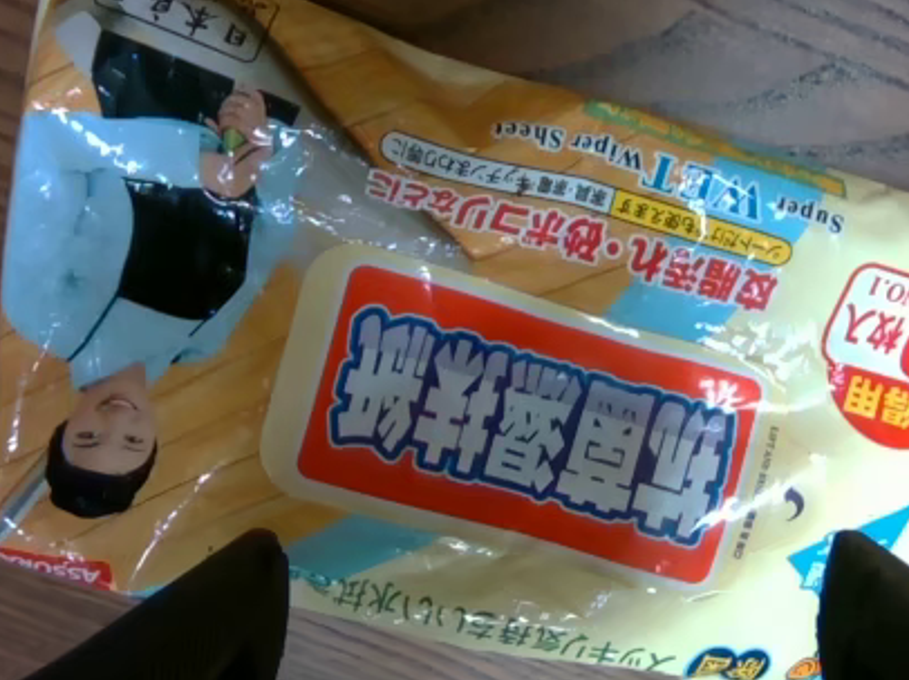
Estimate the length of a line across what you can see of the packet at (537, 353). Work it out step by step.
True size ≈ 10.8 cm
Edges: (444, 640), (619, 106)
Apparent size = sqrt((619 - 444)^2 + (640 - 106)^2) = 562 px
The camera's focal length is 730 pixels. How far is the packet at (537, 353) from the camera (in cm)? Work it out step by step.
Distance from the camera = focal length * true size / apparent size = 730 * 10.8 / 562 = 14.0 cm
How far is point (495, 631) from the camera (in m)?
0.144
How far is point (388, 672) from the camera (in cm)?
20.1
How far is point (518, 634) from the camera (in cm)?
14.5
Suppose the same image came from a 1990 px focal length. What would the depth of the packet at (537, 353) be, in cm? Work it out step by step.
Distance from the camera = focal length * true size / apparent size = 1990 * 10.8 / 562 = 38.2 cm
